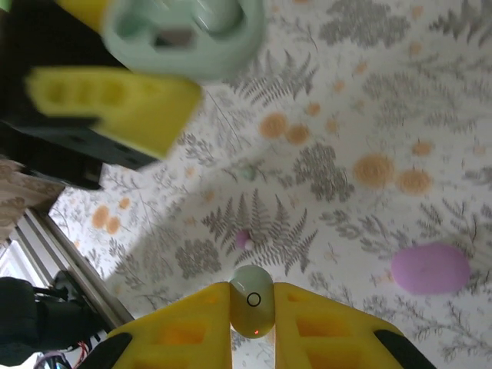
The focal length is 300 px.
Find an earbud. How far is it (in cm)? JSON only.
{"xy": [216, 15], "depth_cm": 9.4}
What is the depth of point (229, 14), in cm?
9.4
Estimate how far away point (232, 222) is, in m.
0.387
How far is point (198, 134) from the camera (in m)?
0.471
